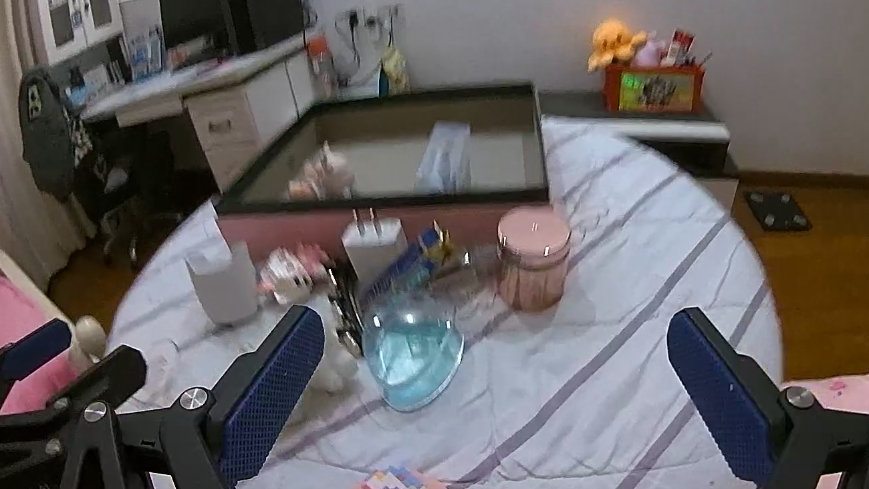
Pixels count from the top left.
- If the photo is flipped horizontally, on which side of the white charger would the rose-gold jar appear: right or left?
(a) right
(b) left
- b
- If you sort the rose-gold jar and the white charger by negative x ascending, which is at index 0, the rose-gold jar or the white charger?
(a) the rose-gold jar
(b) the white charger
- a
